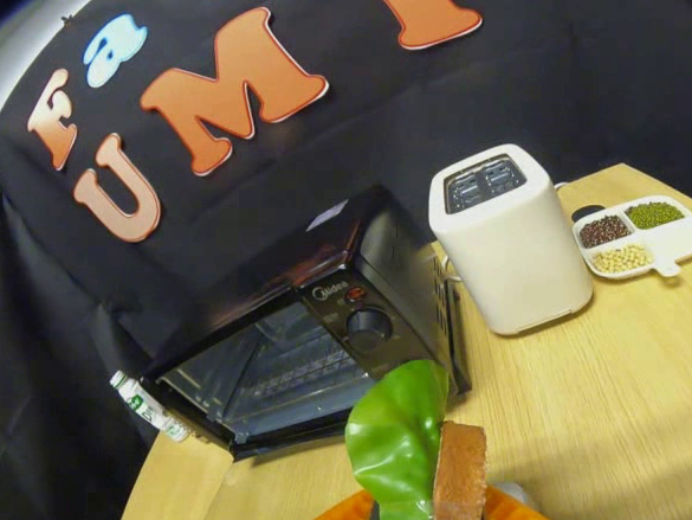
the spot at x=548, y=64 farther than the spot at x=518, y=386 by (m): 0.209
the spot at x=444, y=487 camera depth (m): 0.093
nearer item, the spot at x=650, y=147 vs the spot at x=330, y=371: spot at x=330, y=371
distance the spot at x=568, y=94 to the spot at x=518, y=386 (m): 0.567
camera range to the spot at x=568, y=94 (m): 0.533
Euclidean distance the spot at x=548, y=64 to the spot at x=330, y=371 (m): 0.652
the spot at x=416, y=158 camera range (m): 0.662
